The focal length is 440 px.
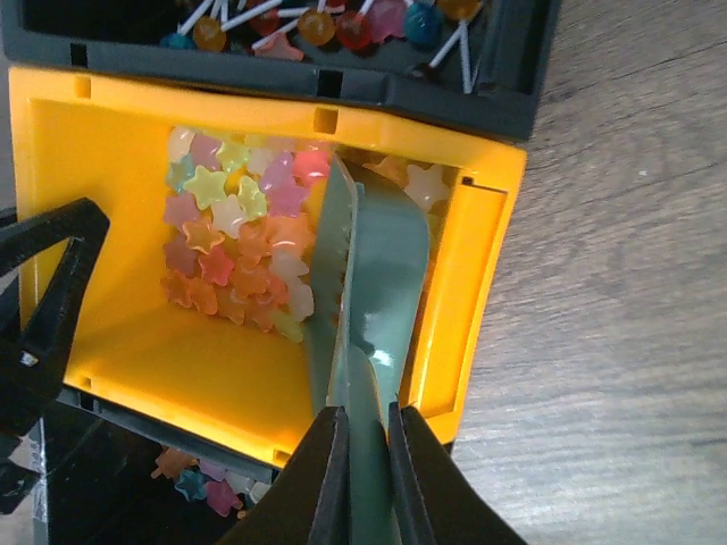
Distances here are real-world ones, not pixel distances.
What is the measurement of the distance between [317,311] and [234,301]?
0.165ft

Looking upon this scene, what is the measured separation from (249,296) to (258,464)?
0.296 feet

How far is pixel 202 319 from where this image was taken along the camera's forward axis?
230 millimetres

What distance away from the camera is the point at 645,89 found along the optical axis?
0.542ft

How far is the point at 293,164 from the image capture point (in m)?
0.20

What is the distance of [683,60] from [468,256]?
10.7cm

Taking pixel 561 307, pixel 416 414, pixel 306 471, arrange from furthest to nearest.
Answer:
pixel 561 307 → pixel 416 414 → pixel 306 471

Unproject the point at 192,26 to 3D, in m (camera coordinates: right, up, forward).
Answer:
(-0.073, 0.107, 0.191)

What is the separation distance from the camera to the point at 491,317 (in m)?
0.20

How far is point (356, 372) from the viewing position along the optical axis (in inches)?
3.91

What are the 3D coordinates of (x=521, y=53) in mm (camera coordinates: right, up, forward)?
(52, 71, 143)

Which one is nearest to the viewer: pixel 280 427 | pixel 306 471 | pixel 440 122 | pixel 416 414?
pixel 306 471

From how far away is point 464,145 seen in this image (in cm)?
14.0

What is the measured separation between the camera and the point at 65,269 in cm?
17.6

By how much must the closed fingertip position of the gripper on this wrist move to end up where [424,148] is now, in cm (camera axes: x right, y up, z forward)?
(1.7, 7.2, 3.9)

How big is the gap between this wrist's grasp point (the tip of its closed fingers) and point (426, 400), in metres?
0.08

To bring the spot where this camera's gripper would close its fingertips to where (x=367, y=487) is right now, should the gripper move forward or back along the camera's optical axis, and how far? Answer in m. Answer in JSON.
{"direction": "back", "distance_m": 0.021}

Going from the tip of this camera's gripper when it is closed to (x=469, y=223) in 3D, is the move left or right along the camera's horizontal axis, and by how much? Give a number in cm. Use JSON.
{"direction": "right", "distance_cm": 3.6}

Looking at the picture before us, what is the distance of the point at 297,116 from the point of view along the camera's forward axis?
5.06 inches

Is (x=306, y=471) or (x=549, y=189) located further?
(x=549, y=189)

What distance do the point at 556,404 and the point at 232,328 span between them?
0.16 m

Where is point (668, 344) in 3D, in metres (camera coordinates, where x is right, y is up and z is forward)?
(0.128, -0.030, 0.182)

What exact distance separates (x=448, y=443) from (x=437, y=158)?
4.65 inches

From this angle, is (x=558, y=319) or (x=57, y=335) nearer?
(x=57, y=335)

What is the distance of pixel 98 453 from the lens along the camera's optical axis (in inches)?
8.91

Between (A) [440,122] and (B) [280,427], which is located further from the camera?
(B) [280,427]

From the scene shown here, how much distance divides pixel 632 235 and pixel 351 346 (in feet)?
0.44
